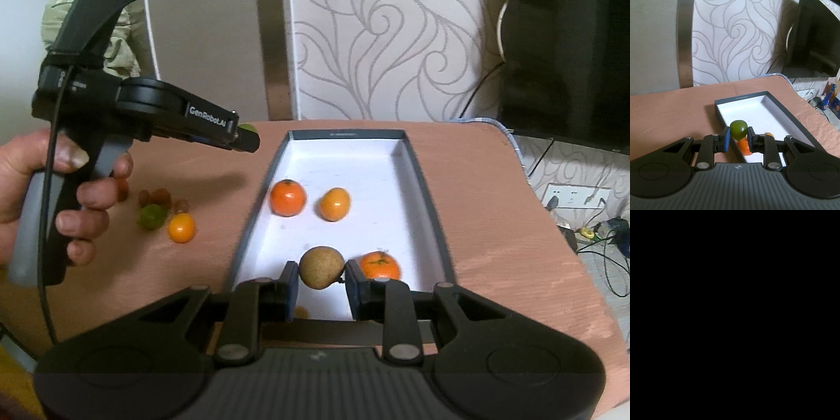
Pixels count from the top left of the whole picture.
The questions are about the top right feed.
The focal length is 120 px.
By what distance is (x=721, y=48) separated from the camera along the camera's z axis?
47.5cm

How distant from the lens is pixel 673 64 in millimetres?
386

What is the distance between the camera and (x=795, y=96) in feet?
1.511

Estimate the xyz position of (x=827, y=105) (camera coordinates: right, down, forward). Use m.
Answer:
(0.958, 0.008, 0.991)

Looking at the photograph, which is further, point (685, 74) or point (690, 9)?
point (685, 74)

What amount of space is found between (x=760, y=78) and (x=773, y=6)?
379 mm

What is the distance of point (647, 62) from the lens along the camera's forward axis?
0.336 metres

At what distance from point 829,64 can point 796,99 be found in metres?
0.706

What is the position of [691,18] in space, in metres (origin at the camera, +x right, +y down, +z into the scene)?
(-0.146, -0.282, 0.304)

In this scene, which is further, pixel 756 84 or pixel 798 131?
pixel 756 84

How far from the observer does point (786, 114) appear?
309 millimetres

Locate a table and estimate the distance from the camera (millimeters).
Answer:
[658, 116], 288 millimeters

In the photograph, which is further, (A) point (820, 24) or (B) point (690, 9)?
(A) point (820, 24)

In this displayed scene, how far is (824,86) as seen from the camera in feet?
3.628

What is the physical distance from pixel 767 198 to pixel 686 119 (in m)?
0.294

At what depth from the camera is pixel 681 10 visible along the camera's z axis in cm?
27.2

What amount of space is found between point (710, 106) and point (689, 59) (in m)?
0.198

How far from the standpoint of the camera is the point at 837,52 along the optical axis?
70.1 centimetres
